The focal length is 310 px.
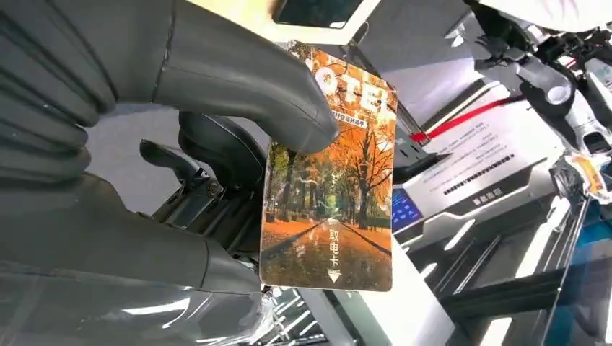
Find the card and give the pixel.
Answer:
(333, 181)

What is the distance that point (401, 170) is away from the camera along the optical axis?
131.5 centimetres

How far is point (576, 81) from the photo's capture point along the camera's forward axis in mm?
1529

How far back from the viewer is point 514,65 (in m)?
1.518

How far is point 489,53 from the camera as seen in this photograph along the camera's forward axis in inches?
63.17
